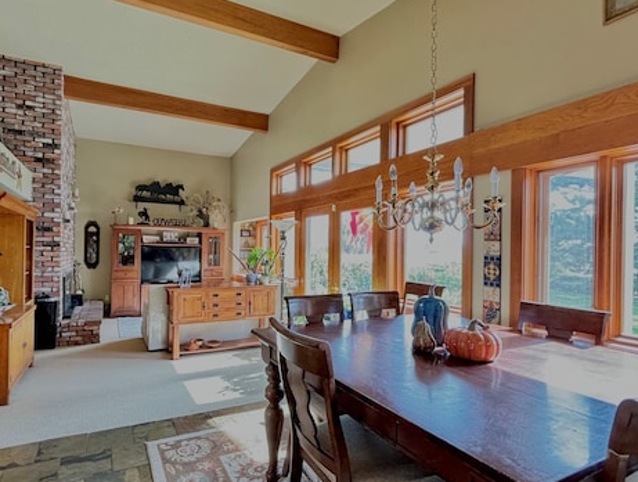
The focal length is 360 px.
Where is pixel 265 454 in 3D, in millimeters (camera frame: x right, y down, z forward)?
(-387, 1486, 2440)

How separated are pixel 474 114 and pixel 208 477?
3607mm

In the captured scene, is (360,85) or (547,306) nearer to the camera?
(547,306)

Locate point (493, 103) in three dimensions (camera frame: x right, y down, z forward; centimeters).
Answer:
(147, -118, 336)

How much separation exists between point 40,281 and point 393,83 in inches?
210

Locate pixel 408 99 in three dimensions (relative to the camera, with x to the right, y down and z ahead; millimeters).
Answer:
(946, -1542, 4137)

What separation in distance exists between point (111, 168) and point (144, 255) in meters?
2.21

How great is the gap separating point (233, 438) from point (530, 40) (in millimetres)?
3839

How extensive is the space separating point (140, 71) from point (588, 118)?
18.4 ft

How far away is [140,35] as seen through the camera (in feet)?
15.1

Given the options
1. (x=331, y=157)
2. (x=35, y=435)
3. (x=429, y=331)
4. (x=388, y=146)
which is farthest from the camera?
(x=331, y=157)

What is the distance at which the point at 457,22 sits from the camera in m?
3.63

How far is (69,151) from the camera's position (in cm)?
627

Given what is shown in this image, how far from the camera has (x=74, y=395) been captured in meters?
3.19

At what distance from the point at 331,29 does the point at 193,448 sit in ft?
16.6

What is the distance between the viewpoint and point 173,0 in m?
3.76

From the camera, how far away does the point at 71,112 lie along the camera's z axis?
258 inches

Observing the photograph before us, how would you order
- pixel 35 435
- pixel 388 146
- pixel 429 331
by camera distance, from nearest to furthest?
1. pixel 429 331
2. pixel 35 435
3. pixel 388 146

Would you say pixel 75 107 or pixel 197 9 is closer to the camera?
pixel 197 9

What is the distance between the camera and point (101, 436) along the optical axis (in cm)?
252

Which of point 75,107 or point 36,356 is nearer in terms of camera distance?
point 36,356

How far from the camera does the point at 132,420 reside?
9.19 ft

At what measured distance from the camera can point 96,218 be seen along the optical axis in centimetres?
789
